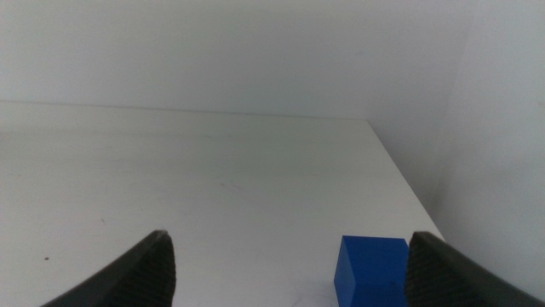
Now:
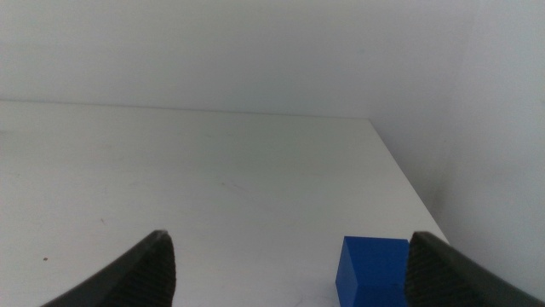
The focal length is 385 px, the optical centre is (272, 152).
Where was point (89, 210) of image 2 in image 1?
[90, 210]
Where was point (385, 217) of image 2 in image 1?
[383, 217]
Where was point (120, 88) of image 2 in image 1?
[120, 89]
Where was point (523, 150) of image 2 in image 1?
[520, 151]
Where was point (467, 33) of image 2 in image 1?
[464, 35]
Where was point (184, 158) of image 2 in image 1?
[183, 158]
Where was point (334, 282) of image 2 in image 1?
[332, 281]
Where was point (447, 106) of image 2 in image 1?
[445, 107]
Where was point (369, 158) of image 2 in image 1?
[367, 158]
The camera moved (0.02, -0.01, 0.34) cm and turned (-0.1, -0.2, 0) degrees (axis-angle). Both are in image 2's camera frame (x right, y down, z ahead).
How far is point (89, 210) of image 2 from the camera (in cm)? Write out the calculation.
Same point in image 1: (90, 210)
Lens distortion: small
Corrected for the turn = (90, 210) rotated by (0.1, 0.2, 0) degrees = (92, 209)
Shift in x = 92 - 89 = 3 px, too small to triangulate
Estimated depth ≈ 39.0 cm
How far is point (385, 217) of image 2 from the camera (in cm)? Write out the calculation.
Same point in image 1: (383, 217)
Lens distortion: small
Corrected for the turn = (383, 217) rotated by (0.1, 0.2, 0) degrees = (384, 216)
Shift in x = 384 - 385 = -1 px, too small to triangulate
Estimated depth ≈ 41.5 cm
